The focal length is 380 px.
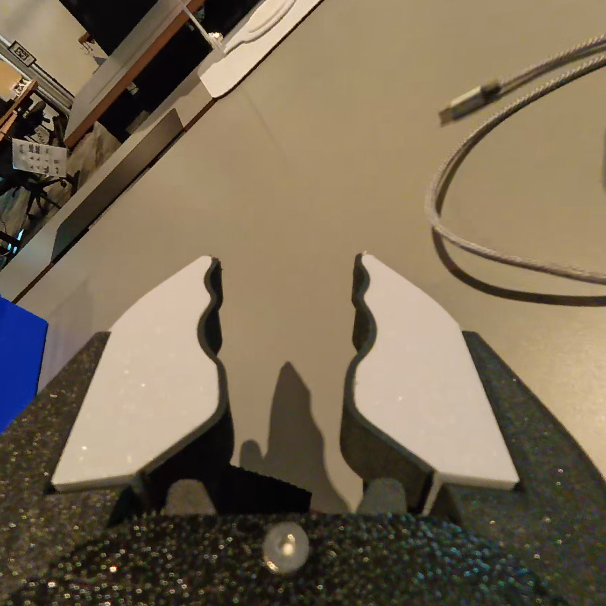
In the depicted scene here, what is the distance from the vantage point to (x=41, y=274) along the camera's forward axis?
1.638 feet

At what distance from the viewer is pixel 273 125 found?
12.54 inches

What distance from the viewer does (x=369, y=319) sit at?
0.326 ft

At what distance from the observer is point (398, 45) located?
0.877ft

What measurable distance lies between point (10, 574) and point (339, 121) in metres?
0.280

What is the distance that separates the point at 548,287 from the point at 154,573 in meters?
0.147

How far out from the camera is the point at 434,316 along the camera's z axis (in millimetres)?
101

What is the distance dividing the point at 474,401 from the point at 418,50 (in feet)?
0.855

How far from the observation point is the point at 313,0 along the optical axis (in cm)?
39.2

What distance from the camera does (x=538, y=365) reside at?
0.427 feet

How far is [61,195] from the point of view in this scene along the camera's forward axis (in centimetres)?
410.7

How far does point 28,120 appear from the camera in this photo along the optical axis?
14.351 ft

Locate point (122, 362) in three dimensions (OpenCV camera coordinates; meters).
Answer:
(-0.040, 0.013, 0.083)

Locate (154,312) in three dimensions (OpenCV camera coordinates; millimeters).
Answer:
(-39, 2, 97)

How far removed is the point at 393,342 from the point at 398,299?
19 mm

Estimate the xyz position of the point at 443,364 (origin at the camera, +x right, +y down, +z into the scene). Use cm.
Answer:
(3.1, 1.4, 8.6)

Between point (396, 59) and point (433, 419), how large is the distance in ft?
0.891
